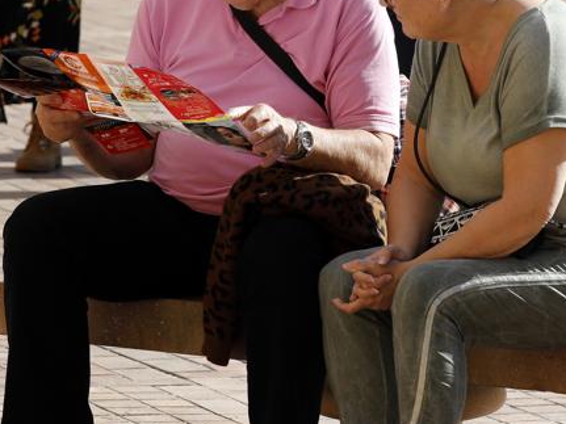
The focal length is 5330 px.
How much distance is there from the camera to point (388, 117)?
34.8 ft

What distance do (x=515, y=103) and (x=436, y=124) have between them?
1.32ft

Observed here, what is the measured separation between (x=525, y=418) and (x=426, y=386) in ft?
8.91

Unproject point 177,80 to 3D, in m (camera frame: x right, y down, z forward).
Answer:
(-0.20, -0.25, 9.99)

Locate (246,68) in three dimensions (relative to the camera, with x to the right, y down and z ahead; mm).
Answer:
(-74, -287, 10702)

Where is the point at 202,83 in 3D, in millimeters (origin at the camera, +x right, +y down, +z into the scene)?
(-162, -260, 10759)

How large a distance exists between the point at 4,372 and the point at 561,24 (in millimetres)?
3269

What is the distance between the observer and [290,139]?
33.0 feet

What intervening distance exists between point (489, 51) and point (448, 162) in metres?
0.24

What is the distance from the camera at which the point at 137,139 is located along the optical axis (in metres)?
10.9

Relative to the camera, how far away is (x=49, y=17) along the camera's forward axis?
17.4 m

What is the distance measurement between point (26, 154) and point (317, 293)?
26.4ft

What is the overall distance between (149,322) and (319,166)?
18.9 inches

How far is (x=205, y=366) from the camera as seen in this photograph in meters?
13.0

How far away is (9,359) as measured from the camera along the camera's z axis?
1023 centimetres

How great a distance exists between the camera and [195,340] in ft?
34.1

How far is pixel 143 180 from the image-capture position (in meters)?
11.0

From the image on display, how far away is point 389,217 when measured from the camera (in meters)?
10.2
